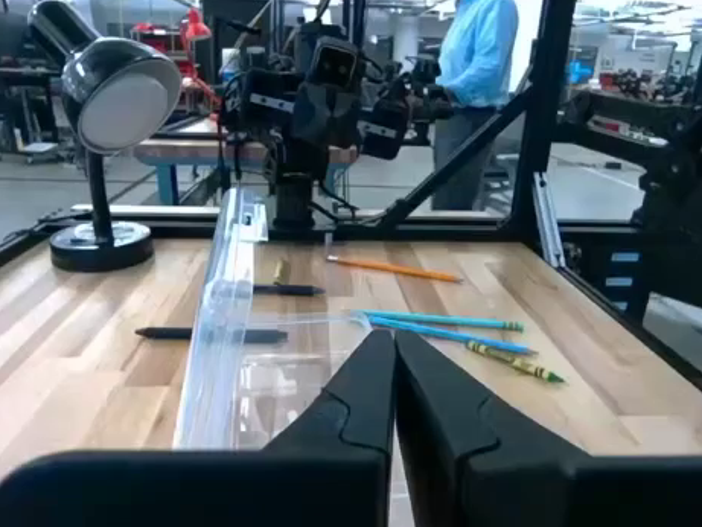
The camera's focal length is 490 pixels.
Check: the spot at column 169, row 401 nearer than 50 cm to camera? yes
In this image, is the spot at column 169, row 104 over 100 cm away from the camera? no
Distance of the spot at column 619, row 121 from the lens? That's 87.7 cm.
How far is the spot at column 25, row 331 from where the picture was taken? The spot at column 25, row 331 sits about 47.2 cm away.
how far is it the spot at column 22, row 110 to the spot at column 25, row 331 517.4 cm or so.
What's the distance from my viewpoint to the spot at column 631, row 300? Maybe 82.7 cm.
